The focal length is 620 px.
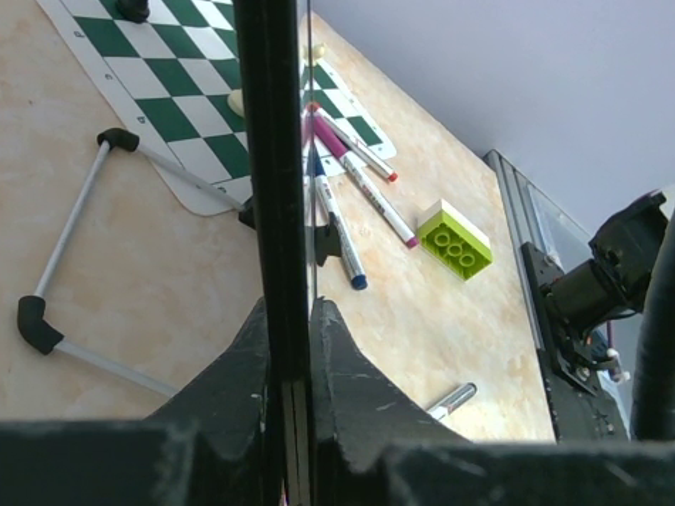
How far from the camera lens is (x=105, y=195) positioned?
322 mm

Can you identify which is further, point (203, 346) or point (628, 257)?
point (628, 257)

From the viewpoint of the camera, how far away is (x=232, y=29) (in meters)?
0.55

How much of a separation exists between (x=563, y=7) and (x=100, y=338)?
0.72 meters

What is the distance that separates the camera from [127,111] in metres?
0.38

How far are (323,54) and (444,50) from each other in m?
0.21

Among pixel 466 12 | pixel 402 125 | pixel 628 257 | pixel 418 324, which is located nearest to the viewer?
pixel 418 324

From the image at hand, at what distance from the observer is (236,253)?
14.59 inches

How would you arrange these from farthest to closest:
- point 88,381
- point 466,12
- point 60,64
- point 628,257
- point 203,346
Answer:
point 466,12 > point 628,257 > point 60,64 > point 203,346 > point 88,381

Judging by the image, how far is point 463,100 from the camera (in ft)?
2.81

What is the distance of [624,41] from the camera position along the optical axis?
0.79 meters

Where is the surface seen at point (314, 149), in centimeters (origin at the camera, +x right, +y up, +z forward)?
(-1.9, 8.4, 49.6)

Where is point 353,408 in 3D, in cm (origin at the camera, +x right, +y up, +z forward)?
(0.2, -2.1, 8.3)

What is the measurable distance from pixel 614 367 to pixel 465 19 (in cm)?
45.5

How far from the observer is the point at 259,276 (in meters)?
0.37

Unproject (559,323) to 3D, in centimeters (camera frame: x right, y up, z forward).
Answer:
(22.5, -7.1, 64.5)

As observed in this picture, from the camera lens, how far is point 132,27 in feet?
1.43

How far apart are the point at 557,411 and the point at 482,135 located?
0.46 metres

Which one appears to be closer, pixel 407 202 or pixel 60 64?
pixel 60 64

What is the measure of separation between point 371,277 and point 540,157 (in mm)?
540

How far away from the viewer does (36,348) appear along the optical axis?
0.24m

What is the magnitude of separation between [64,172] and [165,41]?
19.1 centimetres

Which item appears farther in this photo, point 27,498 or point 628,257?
point 628,257
